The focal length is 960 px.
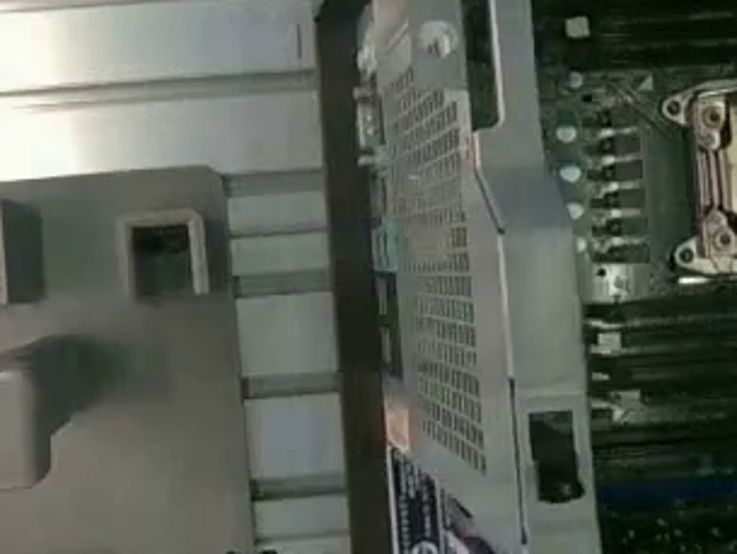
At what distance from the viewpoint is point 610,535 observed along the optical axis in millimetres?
330

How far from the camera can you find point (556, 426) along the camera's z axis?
217mm

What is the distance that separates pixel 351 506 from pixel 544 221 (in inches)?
7.23

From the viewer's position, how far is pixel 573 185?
14.69 inches

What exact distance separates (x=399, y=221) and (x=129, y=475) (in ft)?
0.470

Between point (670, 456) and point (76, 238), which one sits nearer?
point (76, 238)

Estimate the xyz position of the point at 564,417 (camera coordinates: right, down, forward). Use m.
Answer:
(0.041, 0.030, 0.217)

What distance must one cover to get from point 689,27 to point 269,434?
8.79 inches

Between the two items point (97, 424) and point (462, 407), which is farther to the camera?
point (97, 424)

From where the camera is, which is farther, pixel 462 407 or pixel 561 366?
pixel 462 407

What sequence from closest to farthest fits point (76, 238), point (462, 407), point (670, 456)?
point (462, 407) → point (76, 238) → point (670, 456)

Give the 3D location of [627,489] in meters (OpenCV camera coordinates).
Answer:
(0.093, 0.077, 0.372)

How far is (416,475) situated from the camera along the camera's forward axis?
0.366 metres

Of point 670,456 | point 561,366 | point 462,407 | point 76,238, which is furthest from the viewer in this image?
point 670,456

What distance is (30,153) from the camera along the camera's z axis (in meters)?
0.356

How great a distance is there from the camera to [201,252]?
0.326 m

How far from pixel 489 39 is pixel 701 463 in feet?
0.717

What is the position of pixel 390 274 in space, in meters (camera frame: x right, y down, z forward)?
(0.006, -0.001, 0.335)

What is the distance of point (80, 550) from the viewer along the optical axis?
35.6 centimetres

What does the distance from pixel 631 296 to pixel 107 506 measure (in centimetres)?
21.3

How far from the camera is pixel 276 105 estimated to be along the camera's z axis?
0.374 metres

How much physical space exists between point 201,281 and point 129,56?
102 millimetres

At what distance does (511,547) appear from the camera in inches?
8.86
